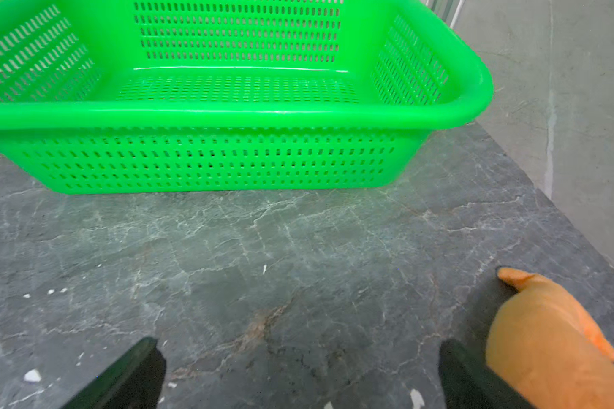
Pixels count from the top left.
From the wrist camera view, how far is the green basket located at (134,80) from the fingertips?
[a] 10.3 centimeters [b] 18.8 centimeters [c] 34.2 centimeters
[c]

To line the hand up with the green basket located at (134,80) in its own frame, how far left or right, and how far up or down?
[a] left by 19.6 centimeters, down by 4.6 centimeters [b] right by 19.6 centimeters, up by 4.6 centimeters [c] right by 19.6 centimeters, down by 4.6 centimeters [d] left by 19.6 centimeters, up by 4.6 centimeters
[d]

